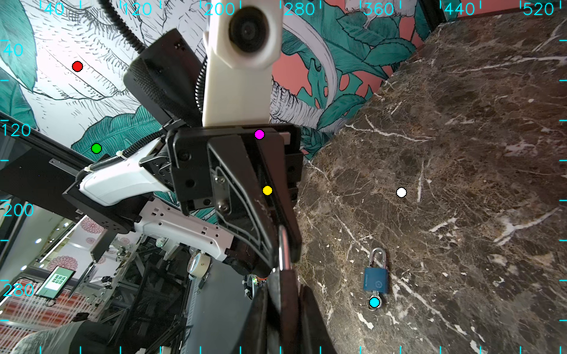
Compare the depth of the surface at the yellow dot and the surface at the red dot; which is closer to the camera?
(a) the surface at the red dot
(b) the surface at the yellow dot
b
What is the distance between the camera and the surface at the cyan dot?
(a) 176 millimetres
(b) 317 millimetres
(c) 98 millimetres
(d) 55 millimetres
b
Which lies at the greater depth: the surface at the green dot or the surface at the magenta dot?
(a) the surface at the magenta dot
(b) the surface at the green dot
b
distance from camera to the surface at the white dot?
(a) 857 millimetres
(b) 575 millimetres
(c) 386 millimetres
c
